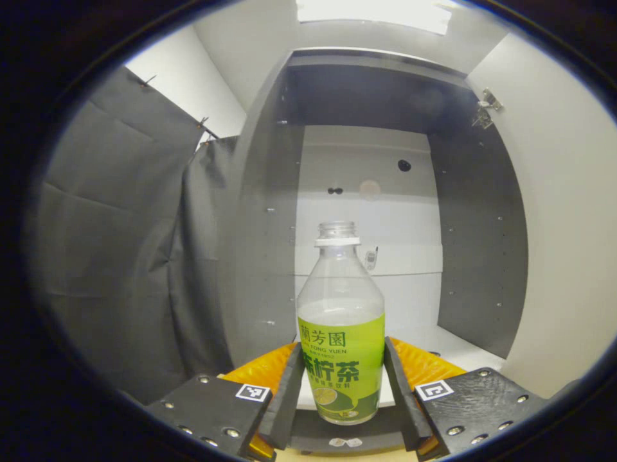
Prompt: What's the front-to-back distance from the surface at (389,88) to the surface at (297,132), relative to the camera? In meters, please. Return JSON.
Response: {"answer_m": 0.123}

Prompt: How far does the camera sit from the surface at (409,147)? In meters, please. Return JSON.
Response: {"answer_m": 0.512}

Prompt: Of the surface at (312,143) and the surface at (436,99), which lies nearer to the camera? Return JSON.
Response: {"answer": "surface at (436,99)"}

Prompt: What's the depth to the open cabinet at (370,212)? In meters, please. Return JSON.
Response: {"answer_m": 0.492}

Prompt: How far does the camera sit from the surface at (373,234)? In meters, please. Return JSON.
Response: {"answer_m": 0.481}

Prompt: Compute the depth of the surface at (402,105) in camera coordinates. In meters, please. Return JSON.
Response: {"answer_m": 0.376}

